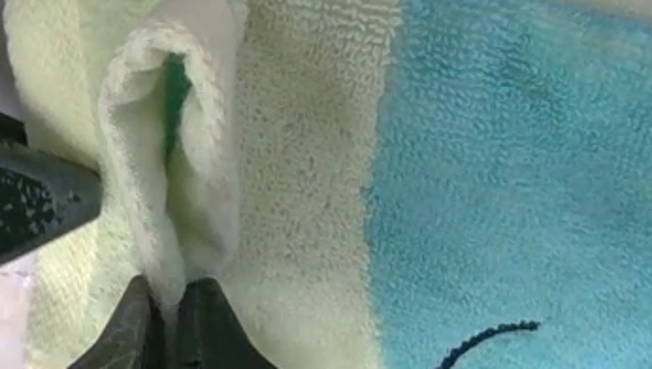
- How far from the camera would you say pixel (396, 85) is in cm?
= 14.8
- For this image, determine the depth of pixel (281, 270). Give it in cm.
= 17.1
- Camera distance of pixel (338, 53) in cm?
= 14.7
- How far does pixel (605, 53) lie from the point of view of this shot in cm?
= 14.0
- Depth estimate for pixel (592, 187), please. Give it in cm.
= 15.2
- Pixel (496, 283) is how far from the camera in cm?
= 16.6
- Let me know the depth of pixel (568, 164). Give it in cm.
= 15.1
